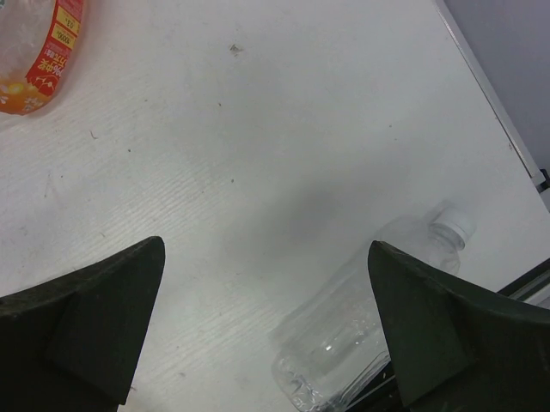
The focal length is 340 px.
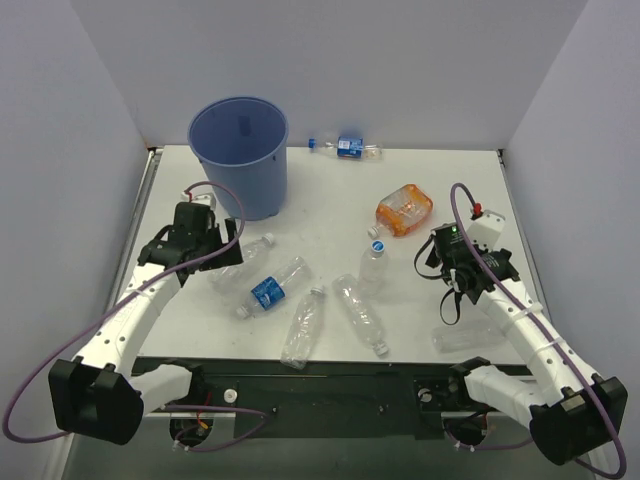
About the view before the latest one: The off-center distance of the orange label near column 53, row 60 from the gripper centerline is 17 centimetres to the left.
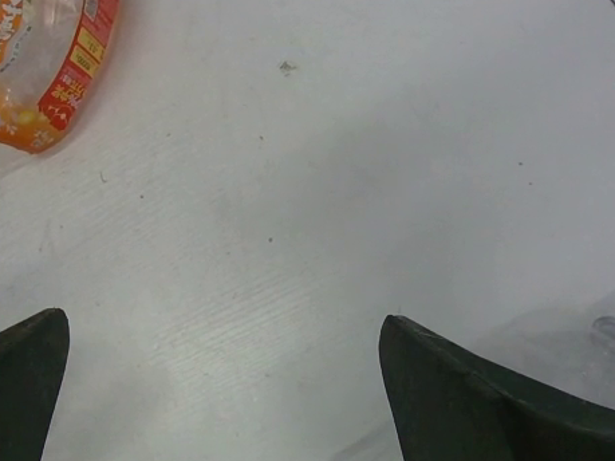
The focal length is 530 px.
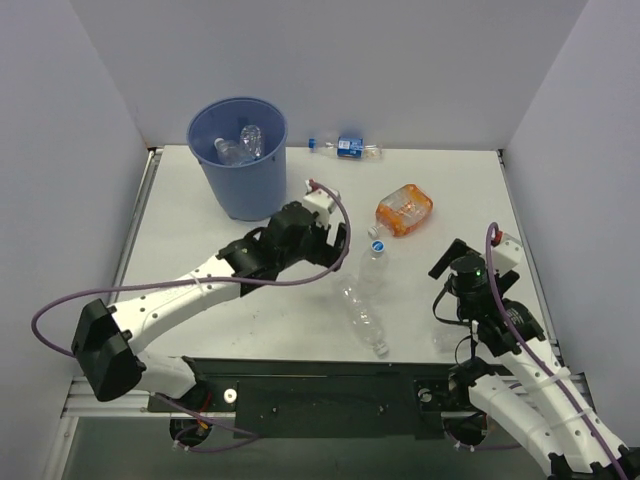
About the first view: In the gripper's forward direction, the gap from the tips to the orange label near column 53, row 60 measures 17 centimetres.
